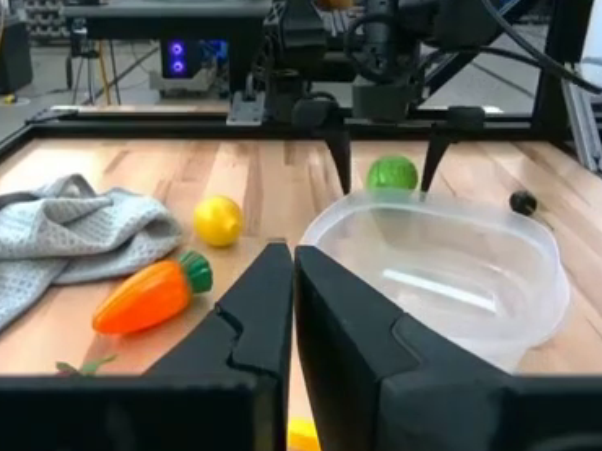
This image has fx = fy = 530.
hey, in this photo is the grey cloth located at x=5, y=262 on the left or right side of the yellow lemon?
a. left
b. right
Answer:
a. left
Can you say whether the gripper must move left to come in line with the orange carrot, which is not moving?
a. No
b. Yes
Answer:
b. Yes
